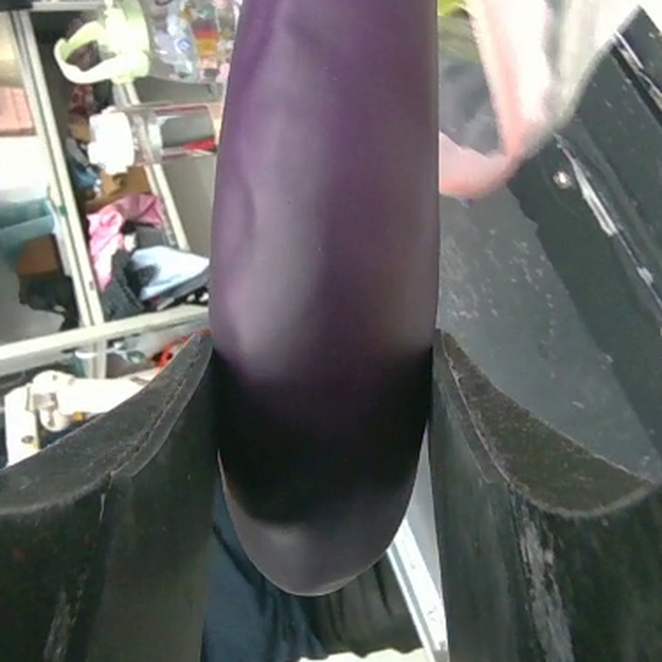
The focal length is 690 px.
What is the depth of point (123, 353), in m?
2.054
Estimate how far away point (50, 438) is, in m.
1.044
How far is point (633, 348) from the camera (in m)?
0.423
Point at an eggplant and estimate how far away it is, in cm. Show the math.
Location: (323, 143)
Endpoints: (215, 210), (438, 210)
Apparent span = 438 - 215 = 223 px
Actual span ≈ 4.1 cm
Distance = focal length × actual span / apparent span = 690 × 4.1 / 223 = 12.7 cm
